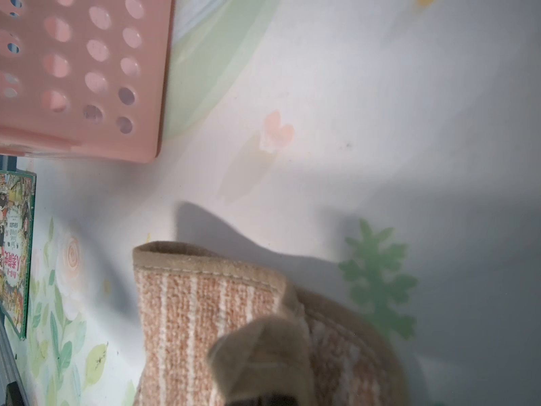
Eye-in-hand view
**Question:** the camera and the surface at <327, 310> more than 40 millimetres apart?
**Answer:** yes

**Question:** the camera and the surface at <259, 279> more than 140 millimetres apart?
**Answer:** no

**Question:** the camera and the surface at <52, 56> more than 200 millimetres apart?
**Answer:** no

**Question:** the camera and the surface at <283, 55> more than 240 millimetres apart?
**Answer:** no

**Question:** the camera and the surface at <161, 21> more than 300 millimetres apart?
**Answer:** no

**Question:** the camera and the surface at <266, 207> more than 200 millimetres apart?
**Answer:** no

